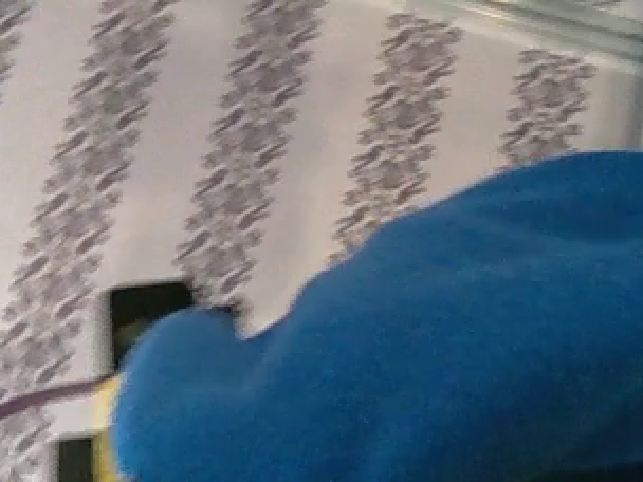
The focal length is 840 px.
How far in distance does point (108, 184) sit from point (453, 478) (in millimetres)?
721

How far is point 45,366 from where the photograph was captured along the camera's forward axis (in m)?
0.741

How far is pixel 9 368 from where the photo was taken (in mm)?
738

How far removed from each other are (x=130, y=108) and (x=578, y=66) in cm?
43.3

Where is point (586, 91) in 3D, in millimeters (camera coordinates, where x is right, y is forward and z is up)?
(256, 805, 145)

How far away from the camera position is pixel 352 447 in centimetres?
7.2

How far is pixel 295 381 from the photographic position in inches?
3.02

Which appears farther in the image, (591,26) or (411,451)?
(591,26)

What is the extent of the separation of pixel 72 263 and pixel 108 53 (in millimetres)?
198

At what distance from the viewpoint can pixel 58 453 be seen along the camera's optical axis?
29.6cm

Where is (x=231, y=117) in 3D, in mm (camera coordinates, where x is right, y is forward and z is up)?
(-85, 772, 117)

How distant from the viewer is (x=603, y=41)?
79.0 centimetres

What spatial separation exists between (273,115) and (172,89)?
98mm

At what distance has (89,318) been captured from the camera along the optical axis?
74.8 cm

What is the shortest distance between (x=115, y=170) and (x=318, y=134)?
0.628ft

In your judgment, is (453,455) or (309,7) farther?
(309,7)

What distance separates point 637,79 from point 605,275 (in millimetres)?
786

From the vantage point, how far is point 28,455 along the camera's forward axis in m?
0.734

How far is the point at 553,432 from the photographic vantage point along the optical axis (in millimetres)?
73

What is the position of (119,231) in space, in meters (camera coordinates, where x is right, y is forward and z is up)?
(-0.185, 0.756, 0.009)
